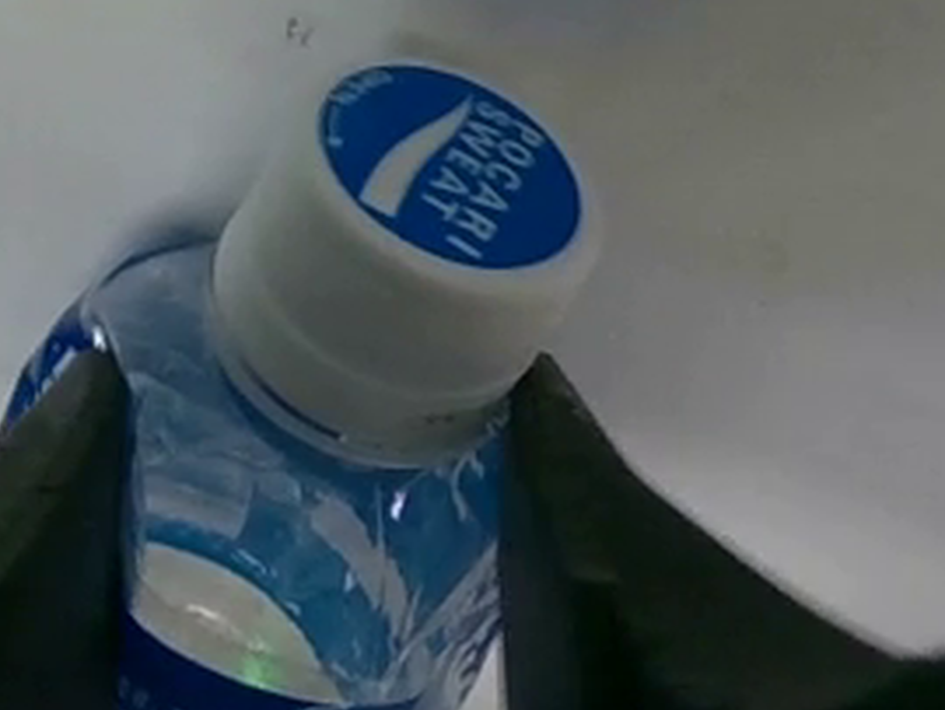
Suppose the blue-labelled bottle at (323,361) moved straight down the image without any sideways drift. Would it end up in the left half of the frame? yes
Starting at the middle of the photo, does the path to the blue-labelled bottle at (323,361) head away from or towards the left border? towards
